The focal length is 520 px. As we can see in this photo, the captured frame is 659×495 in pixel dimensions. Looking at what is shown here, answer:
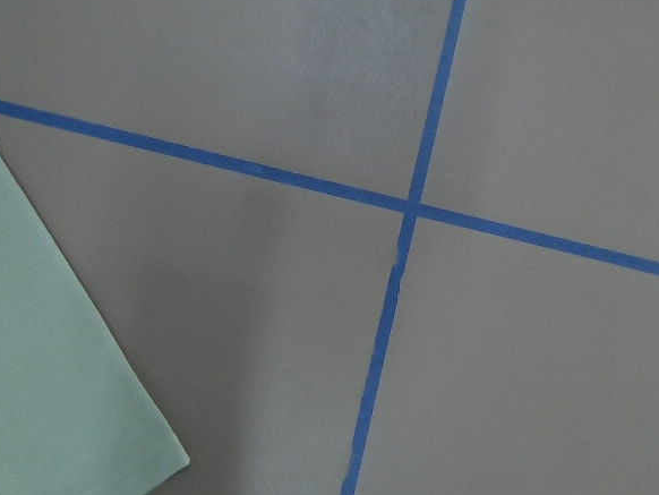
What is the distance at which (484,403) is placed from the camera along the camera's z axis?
389mm

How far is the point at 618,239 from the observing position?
1.328 ft

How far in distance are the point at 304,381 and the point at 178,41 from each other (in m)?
0.27

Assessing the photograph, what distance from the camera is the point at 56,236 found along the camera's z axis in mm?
383

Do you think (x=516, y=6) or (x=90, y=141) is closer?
(x=90, y=141)

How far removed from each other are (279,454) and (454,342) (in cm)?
15.3

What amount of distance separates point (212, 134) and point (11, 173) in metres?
0.15

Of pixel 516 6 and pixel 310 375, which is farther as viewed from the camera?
pixel 516 6

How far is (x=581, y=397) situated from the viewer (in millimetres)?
393

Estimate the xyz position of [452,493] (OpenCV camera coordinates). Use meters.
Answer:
(0.091, 0.181, 0.383)

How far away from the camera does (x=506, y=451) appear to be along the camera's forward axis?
1.271 feet

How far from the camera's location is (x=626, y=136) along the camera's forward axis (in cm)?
41.1

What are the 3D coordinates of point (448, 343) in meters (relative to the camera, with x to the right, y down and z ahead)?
(0.090, 0.072, 0.391)

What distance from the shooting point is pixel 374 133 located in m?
0.40

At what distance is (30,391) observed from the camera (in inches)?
14.67

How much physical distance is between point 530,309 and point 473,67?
0.632ft

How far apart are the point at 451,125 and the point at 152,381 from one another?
29.4 cm

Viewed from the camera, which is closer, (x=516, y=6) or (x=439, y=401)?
(x=439, y=401)

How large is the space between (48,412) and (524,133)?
0.41 metres

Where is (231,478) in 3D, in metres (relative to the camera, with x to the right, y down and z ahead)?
(-0.070, 0.166, 0.376)

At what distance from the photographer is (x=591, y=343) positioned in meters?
0.40
